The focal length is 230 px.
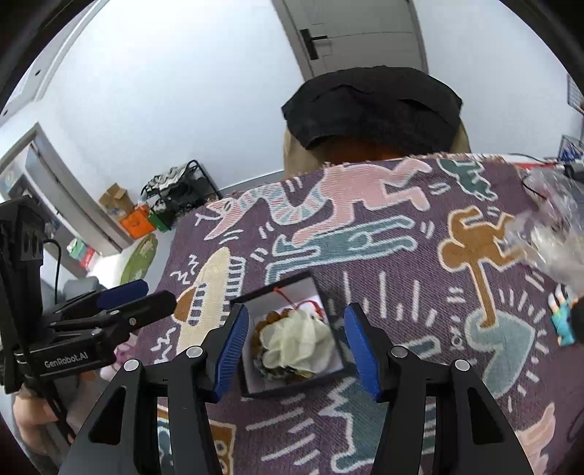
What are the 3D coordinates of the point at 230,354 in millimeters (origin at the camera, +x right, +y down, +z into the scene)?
(-26, 41, 81)

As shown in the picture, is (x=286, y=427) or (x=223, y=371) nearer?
(x=223, y=371)

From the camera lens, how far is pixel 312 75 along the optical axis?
1.130m

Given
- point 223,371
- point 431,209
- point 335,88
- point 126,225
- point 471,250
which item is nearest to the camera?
point 223,371

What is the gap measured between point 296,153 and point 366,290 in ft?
1.372

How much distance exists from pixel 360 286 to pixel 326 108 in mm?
436

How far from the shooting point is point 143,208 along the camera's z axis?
1934 mm

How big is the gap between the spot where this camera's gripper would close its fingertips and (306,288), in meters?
0.140

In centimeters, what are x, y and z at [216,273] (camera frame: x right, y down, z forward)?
(-13.5, 3.8, 36.8)

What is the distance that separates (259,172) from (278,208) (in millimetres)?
1504

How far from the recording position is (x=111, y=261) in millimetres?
2213

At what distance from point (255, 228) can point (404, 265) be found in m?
0.264

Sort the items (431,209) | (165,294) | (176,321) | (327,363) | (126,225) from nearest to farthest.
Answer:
1. (165,294)
2. (327,363)
3. (431,209)
4. (176,321)
5. (126,225)

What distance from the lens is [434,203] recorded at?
31.1cm

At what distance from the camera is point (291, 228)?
377 millimetres

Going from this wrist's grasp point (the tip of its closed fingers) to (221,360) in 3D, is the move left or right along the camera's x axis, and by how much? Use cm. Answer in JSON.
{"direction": "left", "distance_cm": 2.8}

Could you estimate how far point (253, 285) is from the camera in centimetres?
33.0

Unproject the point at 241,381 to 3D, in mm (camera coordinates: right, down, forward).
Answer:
(-54, 130, 194)

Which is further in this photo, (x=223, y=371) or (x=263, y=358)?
(x=263, y=358)

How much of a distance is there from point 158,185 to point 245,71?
113.1 cm

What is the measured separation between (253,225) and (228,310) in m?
0.169

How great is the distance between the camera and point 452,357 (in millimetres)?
181

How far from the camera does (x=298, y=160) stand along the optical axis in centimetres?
55.1

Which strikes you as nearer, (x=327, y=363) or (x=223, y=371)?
(x=223, y=371)

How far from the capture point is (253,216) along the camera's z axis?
0.431 m

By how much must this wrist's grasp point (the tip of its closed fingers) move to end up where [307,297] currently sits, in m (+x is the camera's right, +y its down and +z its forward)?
(0.014, 0.021, 0.152)

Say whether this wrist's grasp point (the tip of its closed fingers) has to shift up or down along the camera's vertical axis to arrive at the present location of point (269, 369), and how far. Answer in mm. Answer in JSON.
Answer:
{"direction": "down", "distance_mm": 81}
